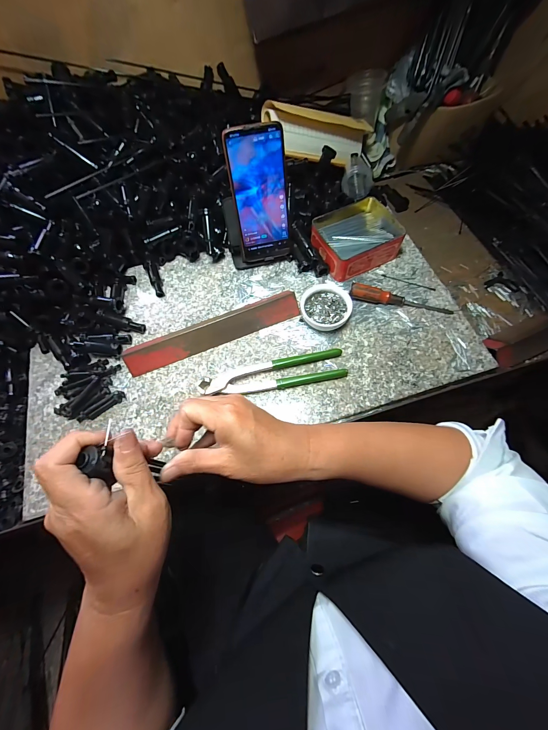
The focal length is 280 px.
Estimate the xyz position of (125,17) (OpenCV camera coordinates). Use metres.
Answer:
(-0.213, -0.499, 0.408)

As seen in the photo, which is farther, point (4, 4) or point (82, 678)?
point (4, 4)

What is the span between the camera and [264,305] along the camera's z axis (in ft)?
1.374

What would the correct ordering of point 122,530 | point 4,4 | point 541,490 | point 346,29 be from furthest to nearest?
point 346,29 > point 4,4 > point 541,490 > point 122,530

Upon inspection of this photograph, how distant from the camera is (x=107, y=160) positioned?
435 mm

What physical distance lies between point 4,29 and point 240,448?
0.641 m

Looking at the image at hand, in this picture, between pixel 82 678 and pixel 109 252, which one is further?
pixel 109 252

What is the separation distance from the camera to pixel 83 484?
0.556ft

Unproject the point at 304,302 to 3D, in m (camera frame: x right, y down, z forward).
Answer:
(0.046, -0.093, 0.421)

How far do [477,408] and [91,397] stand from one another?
2.694 ft

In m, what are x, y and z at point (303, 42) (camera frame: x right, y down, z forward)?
(0.049, -0.547, 0.481)

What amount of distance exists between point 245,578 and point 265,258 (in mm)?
511

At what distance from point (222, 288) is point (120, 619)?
40.6 centimetres

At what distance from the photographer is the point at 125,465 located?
0.193 meters

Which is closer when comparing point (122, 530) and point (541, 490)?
point (122, 530)

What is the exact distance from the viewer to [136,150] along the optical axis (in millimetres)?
444

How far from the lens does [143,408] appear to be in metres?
0.389

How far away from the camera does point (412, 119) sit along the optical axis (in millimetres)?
498

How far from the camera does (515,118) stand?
54.1cm

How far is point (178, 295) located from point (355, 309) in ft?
0.934

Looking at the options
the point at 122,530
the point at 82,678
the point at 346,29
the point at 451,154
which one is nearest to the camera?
the point at 122,530

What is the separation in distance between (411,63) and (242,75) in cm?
29.5

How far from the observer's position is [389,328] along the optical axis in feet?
1.387
